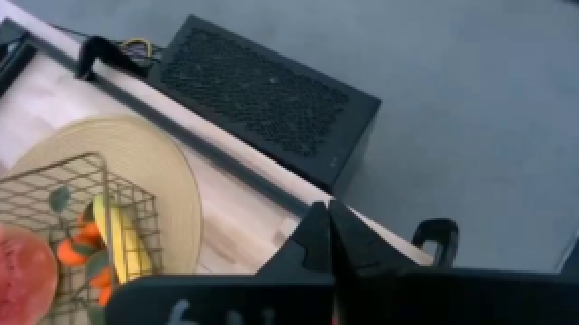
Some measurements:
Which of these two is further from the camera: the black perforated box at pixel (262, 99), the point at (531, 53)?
the point at (531, 53)
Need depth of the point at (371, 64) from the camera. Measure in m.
about 1.291 m
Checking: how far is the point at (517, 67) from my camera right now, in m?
about 1.180 m
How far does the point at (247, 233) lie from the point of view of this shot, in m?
about 0.397 m
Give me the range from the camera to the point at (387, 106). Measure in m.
about 1.224 m
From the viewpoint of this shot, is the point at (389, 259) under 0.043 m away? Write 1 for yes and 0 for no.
0
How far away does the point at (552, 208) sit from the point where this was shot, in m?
about 1.029 m
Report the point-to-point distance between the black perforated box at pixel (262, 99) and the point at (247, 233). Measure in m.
about 0.419 m
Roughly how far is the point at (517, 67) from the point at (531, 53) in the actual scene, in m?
about 0.087 m
